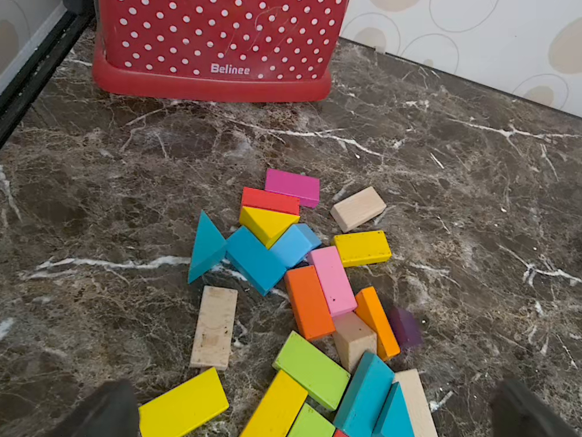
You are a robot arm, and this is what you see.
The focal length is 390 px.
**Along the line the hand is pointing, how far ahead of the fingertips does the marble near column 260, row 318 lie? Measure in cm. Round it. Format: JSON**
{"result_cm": 20}

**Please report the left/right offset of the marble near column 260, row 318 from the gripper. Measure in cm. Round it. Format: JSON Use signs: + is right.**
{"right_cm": -4}

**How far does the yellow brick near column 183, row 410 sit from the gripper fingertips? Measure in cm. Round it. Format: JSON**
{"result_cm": 24}

